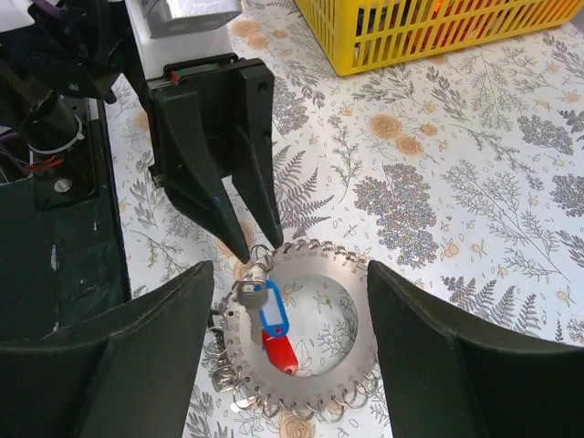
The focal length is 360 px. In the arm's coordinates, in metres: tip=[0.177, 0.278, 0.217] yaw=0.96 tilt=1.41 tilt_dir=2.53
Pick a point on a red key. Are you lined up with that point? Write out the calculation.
Red key: pixel (280, 353)
Spot straight below the gripper: (294, 354)
Gap right in the image ≈ -0.012 m
Gap up in the image ≈ -0.001 m
Image right, in the arm's axes = (cos(yaw), sin(yaw)) = (cos(0.96), sin(0.96)) = (0.574, 0.819)
Image up, in the arm's axes = (-sin(yaw), cos(yaw)) = (-0.819, 0.574)
Move = gap right * image right + gap up * image up = -0.012 * (0.574, 0.819) + (-0.001) * (-0.819, 0.574) = (-0.006, -0.010) m
New position = tip + move = (0.177, 0.278) + (-0.006, -0.010) = (0.171, 0.268) m
Length of the move = sqrt((-0.006)^2 + (-0.010)^2) = 0.012 m
Lined up (within 0.02 m)? 0.012 < 0.02, so yes
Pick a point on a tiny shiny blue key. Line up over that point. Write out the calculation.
Tiny shiny blue key: pixel (272, 312)
Spot straight below the gripper: (294, 354)
Gap right in the image ≈ -0.018 m
Gap up in the image ≈ 0.027 m
Image right, in the arm's axes = (cos(yaw), sin(yaw)) = (cos(0.96), sin(0.96)) = (0.574, 0.819)
Image up, in the arm's axes = (-sin(yaw), cos(yaw)) = (-0.819, 0.574)
Move = gap right * image right + gap up * image up = -0.018 * (0.574, 0.819) + 0.027 * (-0.819, 0.574) = (-0.032, 0.001) m
New position = tip + move = (0.177, 0.278) + (-0.032, 0.001) = (0.145, 0.279) m
Length of the move = sqrt((-0.032)^2 + 0.001^2) = 0.032 m
Already lined up (within 0.02 m)? 0.032 >= 0.02, so no
